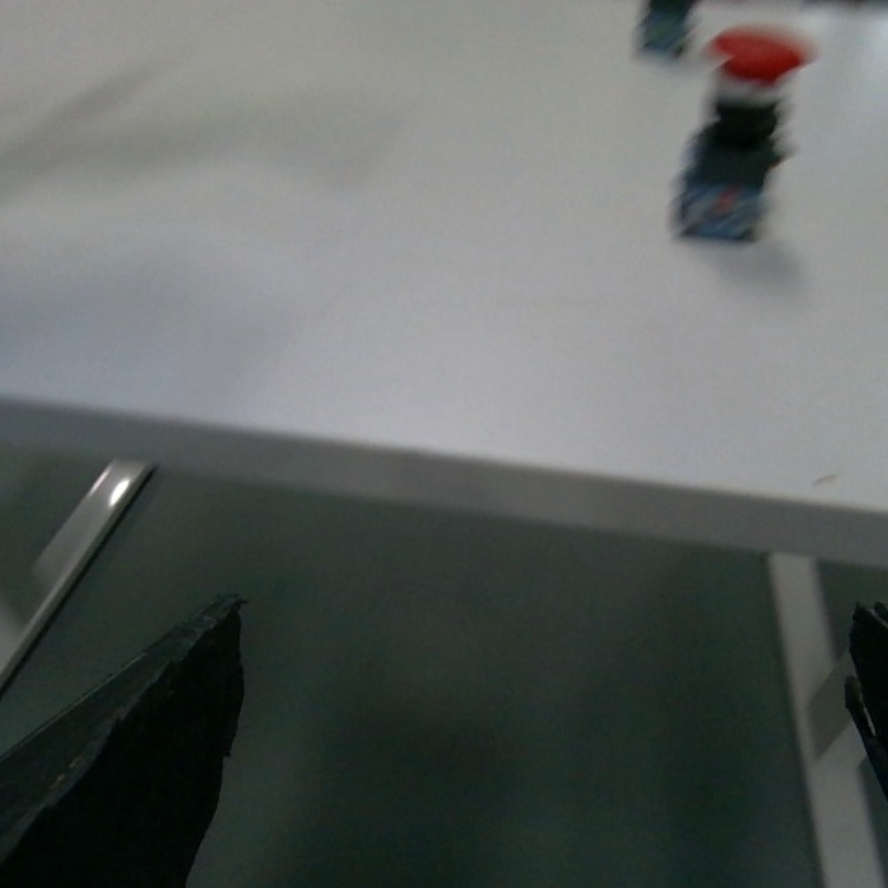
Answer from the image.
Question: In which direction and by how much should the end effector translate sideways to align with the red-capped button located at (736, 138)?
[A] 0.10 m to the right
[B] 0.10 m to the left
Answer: A

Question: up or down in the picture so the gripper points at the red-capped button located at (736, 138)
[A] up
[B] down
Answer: A

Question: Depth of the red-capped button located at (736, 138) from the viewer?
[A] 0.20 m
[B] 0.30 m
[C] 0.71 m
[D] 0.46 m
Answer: B

